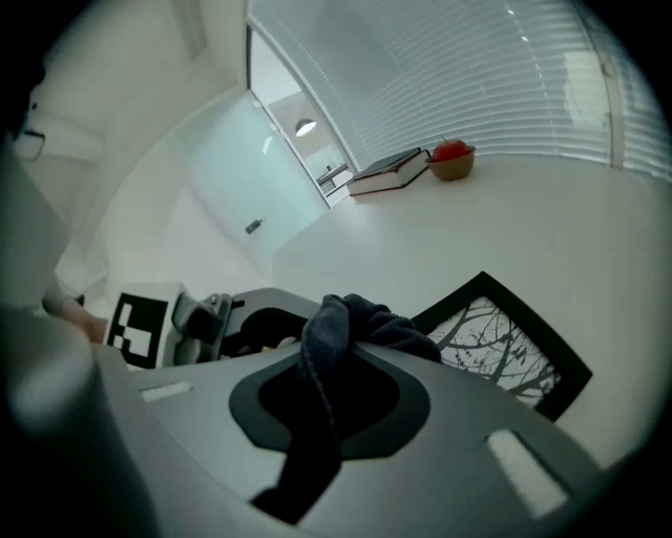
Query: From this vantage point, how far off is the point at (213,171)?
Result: Around 48.8 in.
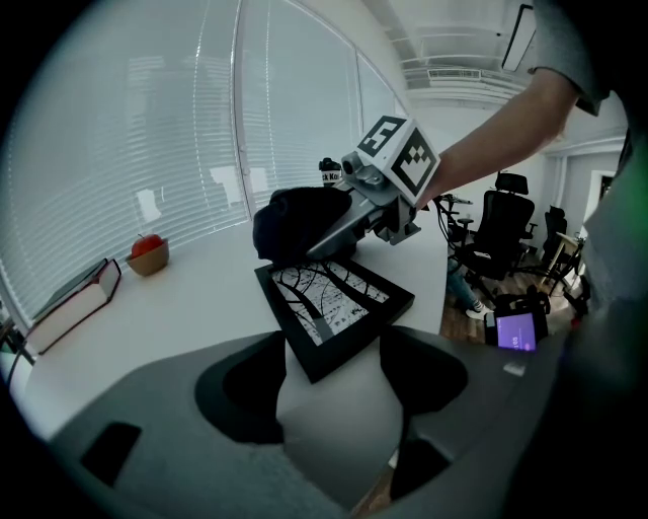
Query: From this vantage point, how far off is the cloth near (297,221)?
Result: Around 6.3 in.
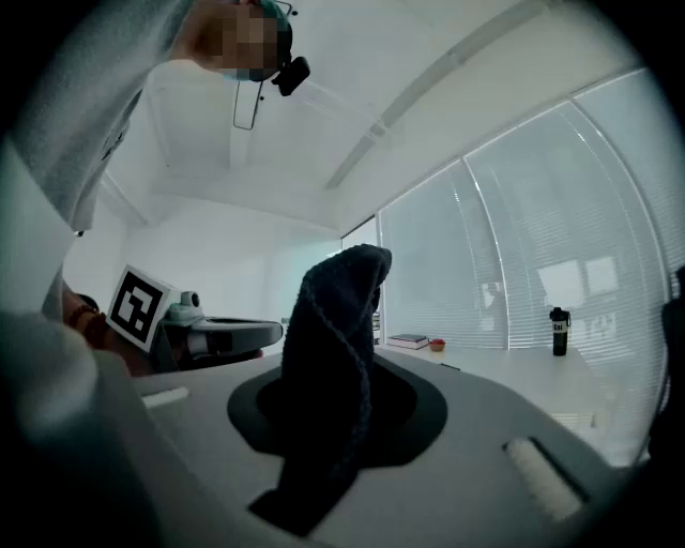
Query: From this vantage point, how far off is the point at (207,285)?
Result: Around 63.7 in.
